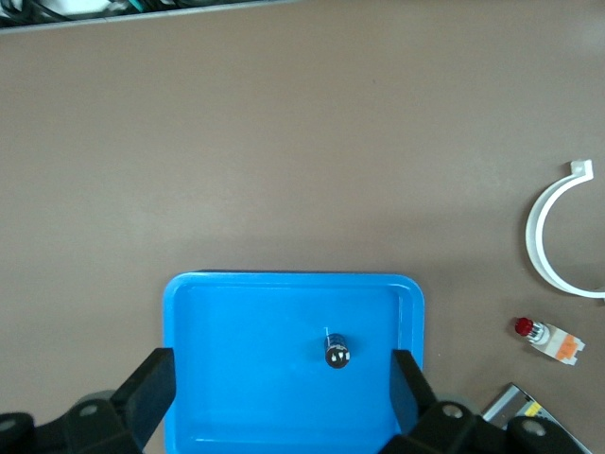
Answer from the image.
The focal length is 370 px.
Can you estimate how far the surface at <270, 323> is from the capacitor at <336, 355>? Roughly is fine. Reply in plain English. It comes to 10cm.
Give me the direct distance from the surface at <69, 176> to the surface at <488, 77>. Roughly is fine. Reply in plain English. About 58cm, straight-line.
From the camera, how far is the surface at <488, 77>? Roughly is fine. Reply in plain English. 48cm from the camera.
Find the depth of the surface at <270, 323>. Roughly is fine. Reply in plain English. Roughly 50cm from the viewpoint.
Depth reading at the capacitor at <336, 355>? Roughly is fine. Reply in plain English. The depth is 45cm.
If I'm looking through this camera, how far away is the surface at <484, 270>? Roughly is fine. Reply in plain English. Estimated at 49cm.
